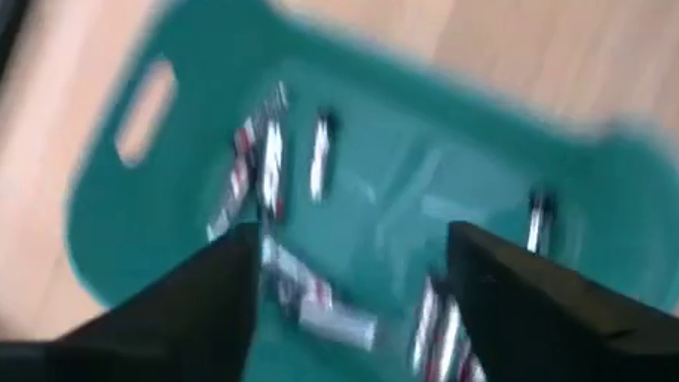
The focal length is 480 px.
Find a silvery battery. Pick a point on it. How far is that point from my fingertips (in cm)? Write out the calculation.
Where the fingertips would meet: at (354, 246), depth ~ 11.0 cm
Silvery battery: at (338, 323), depth ~ 22.5 cm
Forward = object depth - fingertip depth = 22.5 - 11.0 = 11.5 cm
Right of the fingertips ~ 0.3 cm
Down from the fingertips ~ 5.6 cm
Distance = sqrt(forward**2 + right**2 + down**2) = sqrt(11.5**2 + 0.3**2 + 5.6**2) = 12.8 cm
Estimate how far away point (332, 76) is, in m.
0.248
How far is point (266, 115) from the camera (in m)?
0.257
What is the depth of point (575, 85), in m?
0.205
